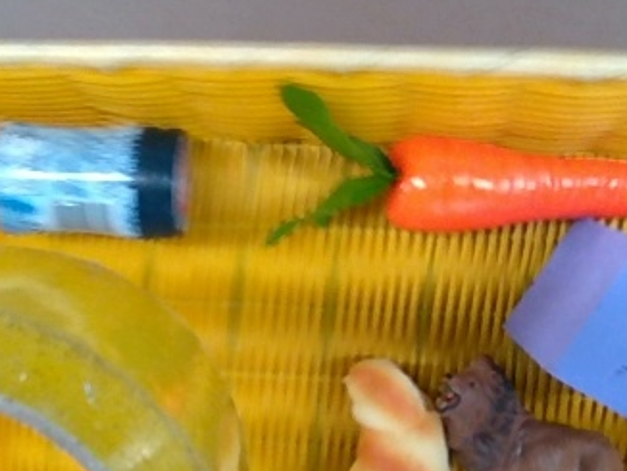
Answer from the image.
Compute the depth of the spot at (397, 35) in camera coordinates.
Around 33.8 cm
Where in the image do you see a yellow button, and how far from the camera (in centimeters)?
No yellow button in this image
Give me the range from the camera to the spot at (489, 116).
Around 30.6 cm
Estimate the real-world distance between the spot at (104, 350) and the toy lion seen at (539, 460).
Around 27.0 cm
